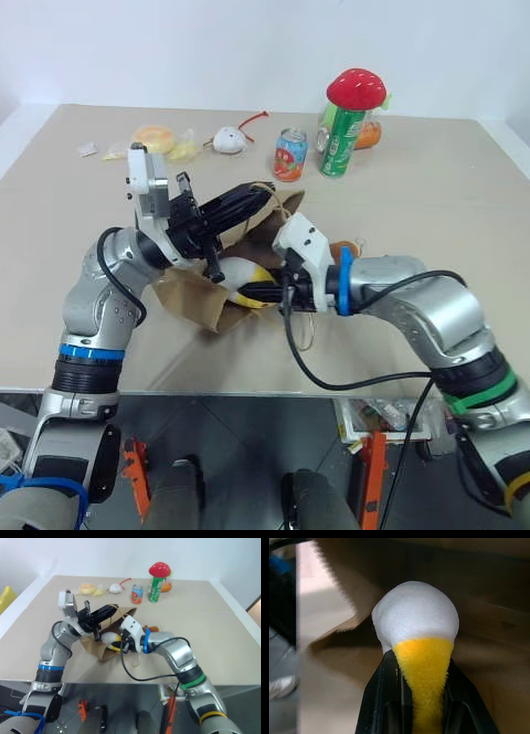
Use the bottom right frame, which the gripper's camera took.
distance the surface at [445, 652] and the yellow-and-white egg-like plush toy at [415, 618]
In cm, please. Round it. roughly 2 centimeters
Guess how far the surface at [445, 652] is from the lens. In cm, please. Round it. roughly 6 centimeters
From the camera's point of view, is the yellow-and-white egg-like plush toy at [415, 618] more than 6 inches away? no
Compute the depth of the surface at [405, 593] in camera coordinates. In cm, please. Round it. roughly 8 centimeters
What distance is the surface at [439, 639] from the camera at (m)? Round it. roughly 0.06 meters
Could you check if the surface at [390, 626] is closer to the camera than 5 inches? yes
